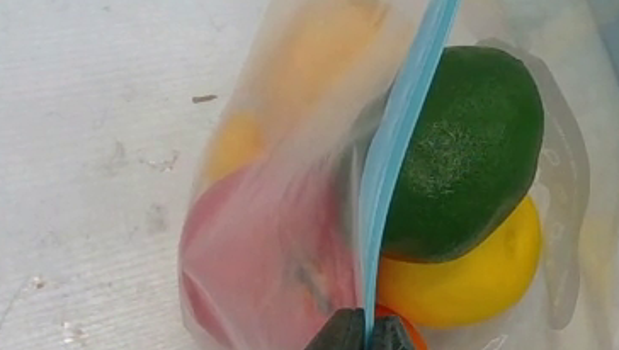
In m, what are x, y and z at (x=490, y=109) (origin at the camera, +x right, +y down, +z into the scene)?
(0.060, -0.021, 0.239)

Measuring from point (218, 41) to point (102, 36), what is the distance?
0.059 m

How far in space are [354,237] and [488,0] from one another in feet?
1.041

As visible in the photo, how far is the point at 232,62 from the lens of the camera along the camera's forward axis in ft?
1.338

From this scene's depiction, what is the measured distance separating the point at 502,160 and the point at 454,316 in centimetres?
7.5

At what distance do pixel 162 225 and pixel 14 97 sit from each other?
97 mm

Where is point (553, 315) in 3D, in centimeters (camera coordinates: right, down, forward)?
(13.4, 7.6, 38.5)

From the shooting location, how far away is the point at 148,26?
40.9 cm

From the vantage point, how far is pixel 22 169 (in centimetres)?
38.1

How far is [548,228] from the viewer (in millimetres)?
399

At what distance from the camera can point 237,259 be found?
0.258 metres

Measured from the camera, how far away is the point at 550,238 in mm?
398

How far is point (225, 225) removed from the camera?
0.267 metres

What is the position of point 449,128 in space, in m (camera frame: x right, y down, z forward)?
(0.046, -0.015, 0.237)

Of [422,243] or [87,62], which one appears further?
[87,62]

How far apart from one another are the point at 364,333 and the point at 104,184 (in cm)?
27.7

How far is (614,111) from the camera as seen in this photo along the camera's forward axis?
42.1cm

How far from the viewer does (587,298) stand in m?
0.389

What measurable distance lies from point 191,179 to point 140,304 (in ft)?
0.224
